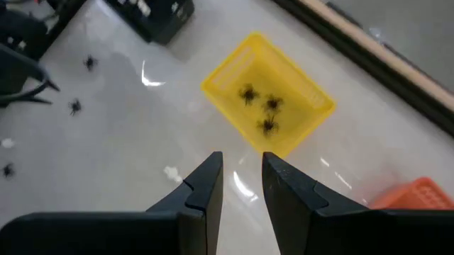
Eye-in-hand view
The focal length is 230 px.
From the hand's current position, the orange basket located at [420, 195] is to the right.
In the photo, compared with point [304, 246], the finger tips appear higher.
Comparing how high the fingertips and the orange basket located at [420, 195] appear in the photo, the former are higher.
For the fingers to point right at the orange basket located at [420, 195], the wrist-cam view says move down.
